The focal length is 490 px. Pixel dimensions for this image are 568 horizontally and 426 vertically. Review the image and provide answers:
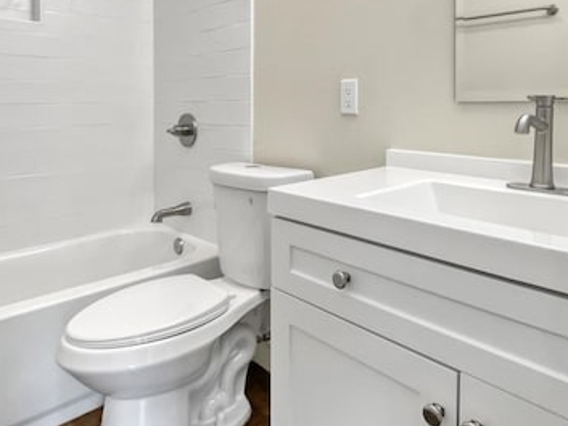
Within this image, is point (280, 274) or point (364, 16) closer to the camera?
point (280, 274)

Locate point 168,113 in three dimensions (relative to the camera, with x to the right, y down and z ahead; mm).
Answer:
(-566, -499, 2433)

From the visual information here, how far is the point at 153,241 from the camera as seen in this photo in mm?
2496

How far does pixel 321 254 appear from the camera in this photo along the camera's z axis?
953mm

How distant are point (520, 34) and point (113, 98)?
6.29 ft

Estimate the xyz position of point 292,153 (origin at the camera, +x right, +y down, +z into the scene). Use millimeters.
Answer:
(34, -220, 1764)

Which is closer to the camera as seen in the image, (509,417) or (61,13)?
(509,417)

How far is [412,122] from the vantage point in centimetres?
136

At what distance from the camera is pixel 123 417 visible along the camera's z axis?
1454mm

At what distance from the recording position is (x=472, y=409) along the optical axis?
0.74 m

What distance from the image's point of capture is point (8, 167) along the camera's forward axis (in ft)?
7.18

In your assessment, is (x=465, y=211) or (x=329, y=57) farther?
(x=329, y=57)

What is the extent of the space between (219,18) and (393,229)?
1568 mm

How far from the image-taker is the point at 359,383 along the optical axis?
0.92m

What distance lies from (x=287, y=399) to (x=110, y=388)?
1.78 feet

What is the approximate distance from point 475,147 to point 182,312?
3.06 feet

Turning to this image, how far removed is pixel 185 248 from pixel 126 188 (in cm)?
54

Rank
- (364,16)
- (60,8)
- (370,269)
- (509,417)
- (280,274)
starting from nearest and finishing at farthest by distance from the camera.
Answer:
(509,417) < (370,269) < (280,274) < (364,16) < (60,8)

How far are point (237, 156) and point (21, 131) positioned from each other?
0.97 m

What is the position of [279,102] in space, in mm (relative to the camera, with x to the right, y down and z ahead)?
(-13, -416, 1798)

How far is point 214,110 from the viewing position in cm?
212

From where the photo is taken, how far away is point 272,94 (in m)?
1.83

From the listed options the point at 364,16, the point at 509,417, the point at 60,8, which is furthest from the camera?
the point at 60,8
